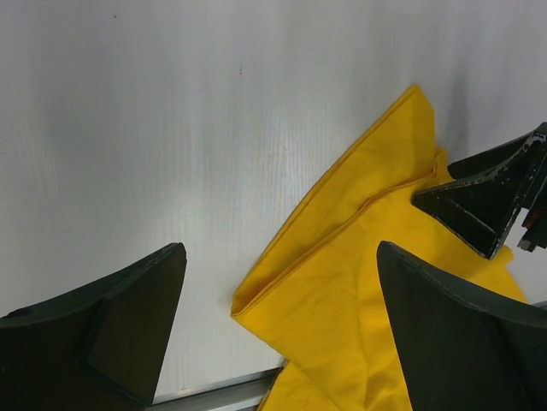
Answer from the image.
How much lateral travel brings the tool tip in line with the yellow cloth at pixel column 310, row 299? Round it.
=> 0.03 meters to the right
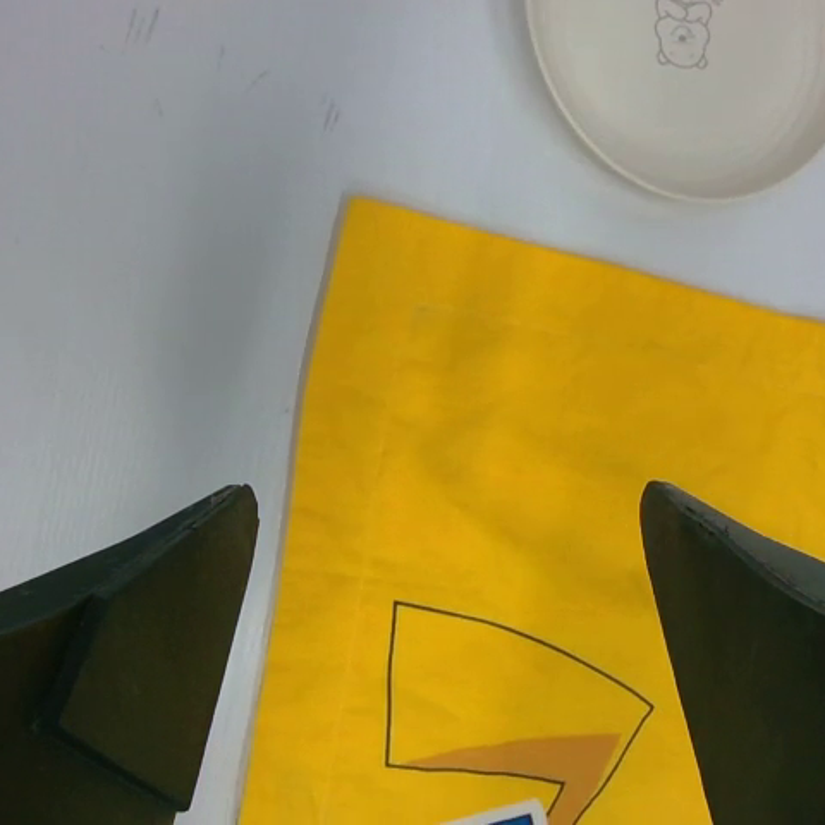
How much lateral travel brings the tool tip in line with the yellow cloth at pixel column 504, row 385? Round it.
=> 0.03 meters to the right
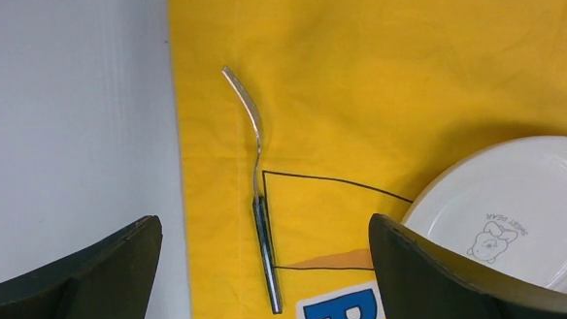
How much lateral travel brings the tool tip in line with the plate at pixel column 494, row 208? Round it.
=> 0.19 meters to the right
